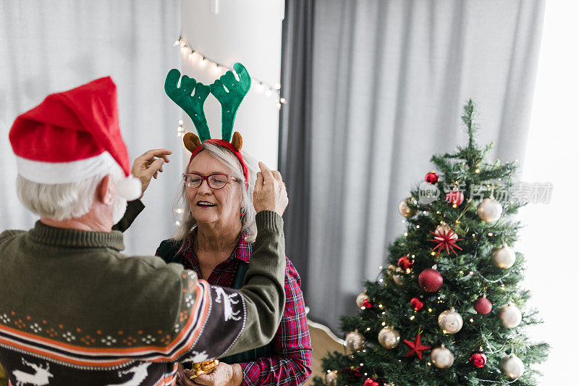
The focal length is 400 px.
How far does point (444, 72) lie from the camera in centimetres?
232

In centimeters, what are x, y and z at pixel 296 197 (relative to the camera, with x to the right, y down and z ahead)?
(6, 4, 325)

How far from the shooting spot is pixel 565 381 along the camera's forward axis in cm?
193

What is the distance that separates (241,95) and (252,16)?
2.88ft

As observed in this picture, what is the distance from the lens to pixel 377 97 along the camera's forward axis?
2.61 metres

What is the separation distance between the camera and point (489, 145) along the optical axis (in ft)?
5.08

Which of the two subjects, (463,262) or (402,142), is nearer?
(463,262)

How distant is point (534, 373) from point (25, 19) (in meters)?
3.27

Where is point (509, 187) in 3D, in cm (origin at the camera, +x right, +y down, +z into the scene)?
(84, -2, 152)

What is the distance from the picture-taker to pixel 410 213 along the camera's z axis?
1674mm

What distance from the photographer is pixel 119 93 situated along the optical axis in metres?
2.81

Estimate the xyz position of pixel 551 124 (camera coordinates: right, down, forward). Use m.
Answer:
(1.27, -0.33, 1.94)

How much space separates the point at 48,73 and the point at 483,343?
2.83 meters

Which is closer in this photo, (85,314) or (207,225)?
(85,314)

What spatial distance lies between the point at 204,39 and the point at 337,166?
1.30 metres

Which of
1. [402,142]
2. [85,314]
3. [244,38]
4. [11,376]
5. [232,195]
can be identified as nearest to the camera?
[85,314]

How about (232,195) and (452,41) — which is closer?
(232,195)

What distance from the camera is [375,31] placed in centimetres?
260

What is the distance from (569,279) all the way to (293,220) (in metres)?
1.91

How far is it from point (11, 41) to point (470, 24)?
270 centimetres

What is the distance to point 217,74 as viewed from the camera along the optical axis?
2133 mm

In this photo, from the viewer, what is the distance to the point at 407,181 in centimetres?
254

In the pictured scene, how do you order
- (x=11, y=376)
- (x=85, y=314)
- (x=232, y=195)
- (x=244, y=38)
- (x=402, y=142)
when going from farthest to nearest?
(x=402, y=142) > (x=244, y=38) > (x=232, y=195) > (x=11, y=376) > (x=85, y=314)
